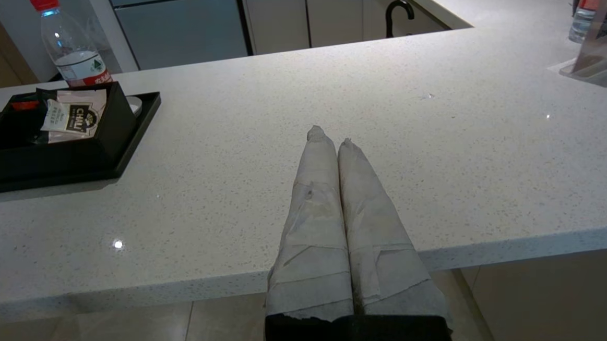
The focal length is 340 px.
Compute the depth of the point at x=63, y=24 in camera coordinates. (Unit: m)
In camera coordinates, the point at x=63, y=24 has a depth of 0.499 metres.

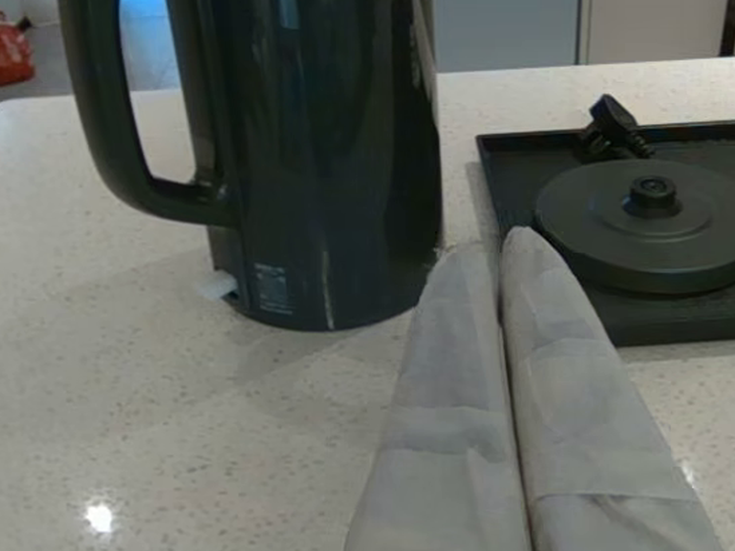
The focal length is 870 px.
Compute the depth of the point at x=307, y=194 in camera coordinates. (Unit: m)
In camera coordinates, the point at x=307, y=194 has a depth of 0.442 metres.

